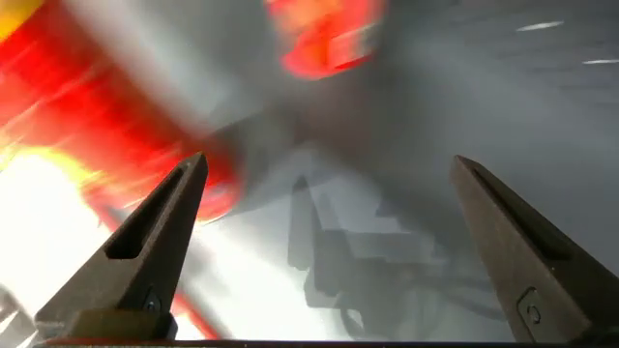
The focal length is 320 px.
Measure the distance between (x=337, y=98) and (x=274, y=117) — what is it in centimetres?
5.6

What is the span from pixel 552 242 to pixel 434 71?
0.219 meters

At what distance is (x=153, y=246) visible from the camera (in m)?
0.078

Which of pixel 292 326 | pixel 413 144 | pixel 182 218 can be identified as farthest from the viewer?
pixel 413 144

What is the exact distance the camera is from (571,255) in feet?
0.249

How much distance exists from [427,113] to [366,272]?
134 mm

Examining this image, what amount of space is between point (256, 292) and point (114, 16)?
32.3 cm

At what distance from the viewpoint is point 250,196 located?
24.5cm

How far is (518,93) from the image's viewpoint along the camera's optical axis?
0.253 meters

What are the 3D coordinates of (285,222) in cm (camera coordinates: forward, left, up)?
(23.4, 1.7, -3.7)

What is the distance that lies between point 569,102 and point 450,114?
3.59 inches

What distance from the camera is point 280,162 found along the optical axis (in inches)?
9.92

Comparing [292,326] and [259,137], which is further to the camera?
[259,137]

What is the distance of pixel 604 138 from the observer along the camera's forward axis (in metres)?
0.233

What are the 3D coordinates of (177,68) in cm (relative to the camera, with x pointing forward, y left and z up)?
(29.6, 12.3, 9.9)

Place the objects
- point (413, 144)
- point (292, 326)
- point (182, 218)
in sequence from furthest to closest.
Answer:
point (413, 144), point (292, 326), point (182, 218)

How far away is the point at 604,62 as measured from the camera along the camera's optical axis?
24.4cm

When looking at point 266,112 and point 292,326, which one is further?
point 266,112

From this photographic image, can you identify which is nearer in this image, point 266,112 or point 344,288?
point 344,288

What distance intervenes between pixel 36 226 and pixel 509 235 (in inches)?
12.81

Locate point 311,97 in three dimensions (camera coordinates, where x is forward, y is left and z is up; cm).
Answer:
(27.1, -0.3, 6.5)

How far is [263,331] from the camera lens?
0.689 ft

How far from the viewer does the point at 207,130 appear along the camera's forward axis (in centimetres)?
26.8
